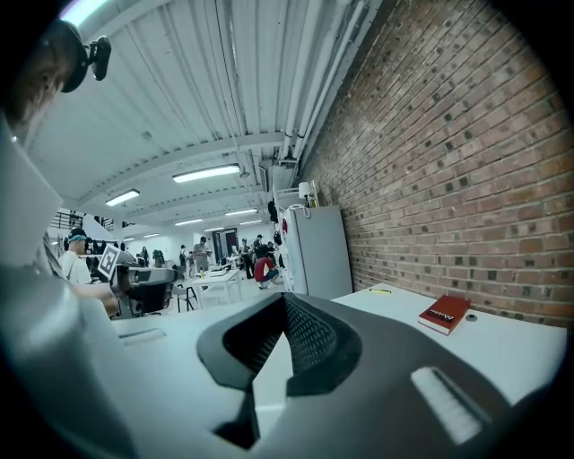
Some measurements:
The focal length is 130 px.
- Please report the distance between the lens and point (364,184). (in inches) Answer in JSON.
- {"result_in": 39.7}
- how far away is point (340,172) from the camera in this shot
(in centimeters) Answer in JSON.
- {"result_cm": 132.4}
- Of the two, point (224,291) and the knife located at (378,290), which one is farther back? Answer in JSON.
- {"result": "point (224,291)"}
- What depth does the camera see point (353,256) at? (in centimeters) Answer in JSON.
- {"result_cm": 134.3}
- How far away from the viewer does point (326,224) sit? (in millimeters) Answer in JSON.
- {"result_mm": 1318}
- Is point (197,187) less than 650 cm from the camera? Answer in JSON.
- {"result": true}
